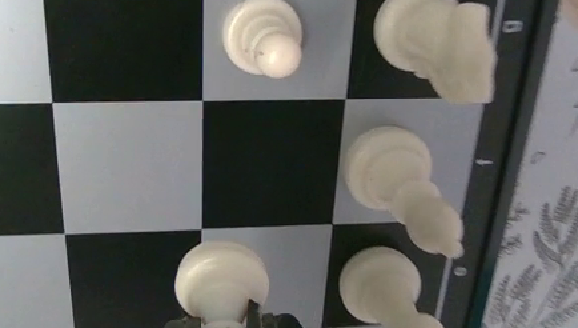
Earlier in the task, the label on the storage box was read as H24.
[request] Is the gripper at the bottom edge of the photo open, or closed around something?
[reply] The gripper is closed around a white piece.
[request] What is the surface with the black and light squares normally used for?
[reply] It is normally used for playing board games such as chess.
[request] Quick one: the spot at pixel x=224, y=152 or the spot at pixel x=482, y=228, which is farther out from the camera?
[reply] spot at pixel x=482, y=228
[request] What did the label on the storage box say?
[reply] H24
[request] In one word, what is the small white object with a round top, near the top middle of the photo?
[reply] Pawn
[request] Could you check if the spot at pixel x=89, y=104 is closer to the camera than 0.2 m?
[reply] Yes.
[request] Estimate depth: the white pawn at x=220, y=278. Answer in m. Roughly is fine.
[reply] 0.10
[request] Given the spot at pixel x=91, y=270 and the spot at pixel x=481, y=47, return the one closer to the camera.
[reply] spot at pixel x=481, y=47
